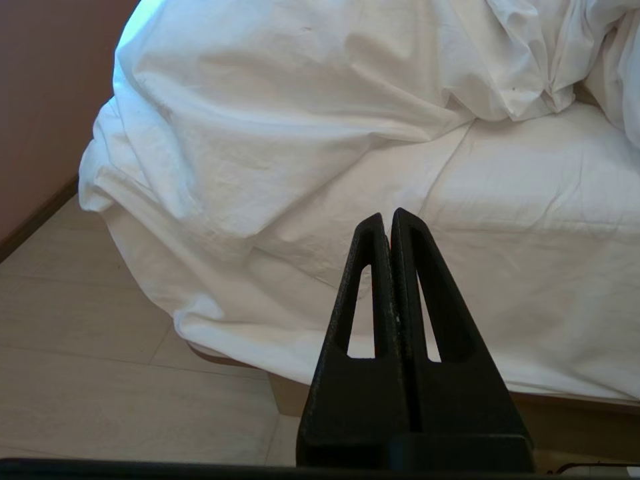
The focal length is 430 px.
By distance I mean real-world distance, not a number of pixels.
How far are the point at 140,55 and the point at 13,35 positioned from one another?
1.065 metres

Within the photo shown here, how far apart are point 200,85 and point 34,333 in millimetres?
884

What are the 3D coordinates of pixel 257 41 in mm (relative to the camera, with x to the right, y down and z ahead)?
(-54, -172, 386)

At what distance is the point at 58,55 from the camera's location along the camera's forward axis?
1359 mm

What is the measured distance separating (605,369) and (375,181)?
323 millimetres

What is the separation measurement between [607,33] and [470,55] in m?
0.132

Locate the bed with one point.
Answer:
(297, 401)

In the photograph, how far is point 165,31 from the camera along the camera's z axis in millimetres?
427

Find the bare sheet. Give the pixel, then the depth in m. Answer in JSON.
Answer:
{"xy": [590, 266], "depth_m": 0.390}

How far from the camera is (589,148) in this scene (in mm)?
389

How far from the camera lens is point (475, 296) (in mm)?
443

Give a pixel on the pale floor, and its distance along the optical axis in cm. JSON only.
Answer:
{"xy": [56, 374], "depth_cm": 93.7}

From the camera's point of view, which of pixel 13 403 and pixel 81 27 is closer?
pixel 13 403

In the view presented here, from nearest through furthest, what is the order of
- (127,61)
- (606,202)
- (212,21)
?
(606,202)
(212,21)
(127,61)

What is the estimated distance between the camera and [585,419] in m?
0.587

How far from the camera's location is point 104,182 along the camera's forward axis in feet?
1.564

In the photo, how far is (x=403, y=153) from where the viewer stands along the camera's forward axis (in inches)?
15.98

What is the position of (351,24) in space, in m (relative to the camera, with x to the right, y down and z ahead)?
(0.026, -0.177, 0.359)

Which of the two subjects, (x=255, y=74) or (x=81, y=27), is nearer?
(x=255, y=74)

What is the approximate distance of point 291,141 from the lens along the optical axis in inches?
15.33
